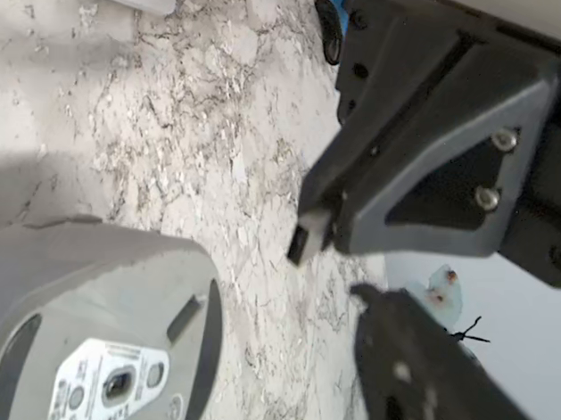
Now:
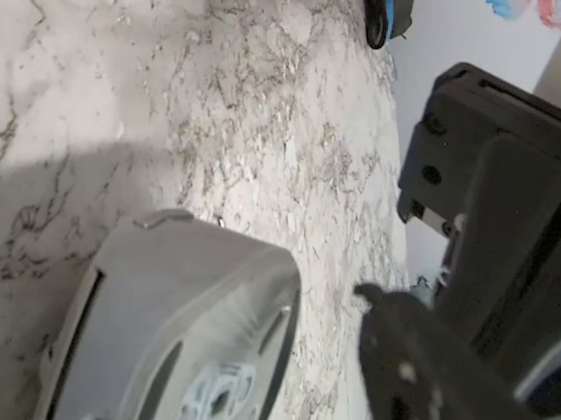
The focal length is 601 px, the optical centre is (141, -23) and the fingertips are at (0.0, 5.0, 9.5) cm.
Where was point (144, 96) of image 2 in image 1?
[68, 119]
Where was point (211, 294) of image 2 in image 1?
[79, 275]
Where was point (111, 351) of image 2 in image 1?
out of view
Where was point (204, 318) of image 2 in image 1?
[69, 296]
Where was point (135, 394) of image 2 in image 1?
out of view
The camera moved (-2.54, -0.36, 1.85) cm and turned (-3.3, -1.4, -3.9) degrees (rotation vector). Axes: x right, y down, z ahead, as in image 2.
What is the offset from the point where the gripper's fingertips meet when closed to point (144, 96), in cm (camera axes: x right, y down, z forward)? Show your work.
In image 1: (68, 119)
Lens distortion: small
With the camera's turn undone = (68, 119) rotated by (3.3, 1.4, 3.9) degrees = (75, 78)
Parallax in x = 75 - 144 = -69 px
Pixels from centre = 75 - 141 = -66 px
Depth = (focal length * move right - pixels from centre * move ahead) / parallax = (601 * (-2.54) - (-66) * 1.85) / (-69) = (-1526.54 - (-122.1)) / (-69) = -1404.44 / (-69) = 20.4 cm
Right of the camera ≈ 0.1 cm
Down from the camera ≈ 3.8 cm
Offset = (right, down, depth) - fingertips = (0.1, 3.8, 20.4) - (0.0, 5.0, 9.5) = (0.1, -1.2, 10.9) cm
Between the fingers? no
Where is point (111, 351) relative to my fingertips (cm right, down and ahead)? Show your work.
In image 1: out of view, so can't triangulate
Depth ≈ 11.4 cm
Right of the camera ≈ -0.6 cm
Down from the camera ≈ 6.6 cm
Offset = (right, down, depth) - fingertips = (-0.6, 6.6, 11.4) - (0.0, 5.0, 9.5) = (-0.6, 1.6, 1.9) cm
Between the fingers? no
